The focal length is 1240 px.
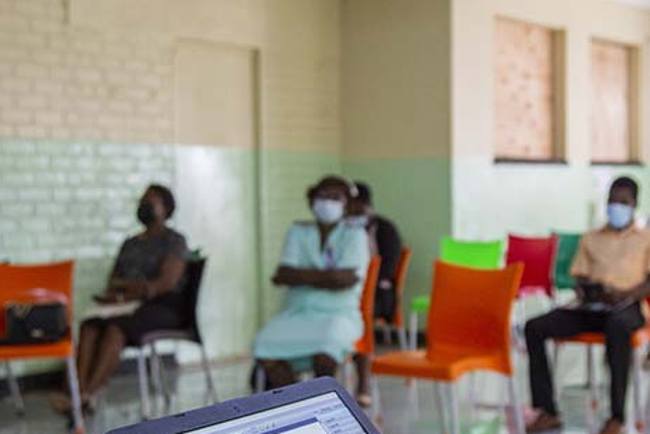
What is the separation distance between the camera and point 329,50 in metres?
9.28

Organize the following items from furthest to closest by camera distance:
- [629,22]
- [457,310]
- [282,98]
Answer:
1. [629,22]
2. [282,98]
3. [457,310]

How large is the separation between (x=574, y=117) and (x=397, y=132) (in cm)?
202

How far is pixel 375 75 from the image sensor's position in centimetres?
920

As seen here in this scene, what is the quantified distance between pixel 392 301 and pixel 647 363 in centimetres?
159

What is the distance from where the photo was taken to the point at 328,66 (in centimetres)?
927

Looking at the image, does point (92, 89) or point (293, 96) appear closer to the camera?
point (92, 89)

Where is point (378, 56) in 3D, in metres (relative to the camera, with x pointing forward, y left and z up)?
(9.17, -0.39, 1.17)

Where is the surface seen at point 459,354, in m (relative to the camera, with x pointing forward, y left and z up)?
(5.15, -0.56, -0.57)

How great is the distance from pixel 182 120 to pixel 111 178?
0.75 m

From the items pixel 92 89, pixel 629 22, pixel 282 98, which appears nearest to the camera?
pixel 92 89

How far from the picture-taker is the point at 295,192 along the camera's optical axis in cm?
893

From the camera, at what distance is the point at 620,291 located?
19.1 ft

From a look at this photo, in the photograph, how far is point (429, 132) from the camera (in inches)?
353

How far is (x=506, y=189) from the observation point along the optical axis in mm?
9535

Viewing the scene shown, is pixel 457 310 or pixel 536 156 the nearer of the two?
pixel 457 310

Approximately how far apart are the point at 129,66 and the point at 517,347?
3.10 m

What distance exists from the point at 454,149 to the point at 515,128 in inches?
46.4

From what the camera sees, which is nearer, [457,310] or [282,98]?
[457,310]

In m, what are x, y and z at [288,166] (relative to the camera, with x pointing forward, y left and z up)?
(8.87, 0.26, 0.36)

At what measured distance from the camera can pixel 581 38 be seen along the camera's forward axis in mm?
10540

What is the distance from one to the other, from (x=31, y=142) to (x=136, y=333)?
62.9 inches

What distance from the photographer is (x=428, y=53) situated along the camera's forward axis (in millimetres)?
8956
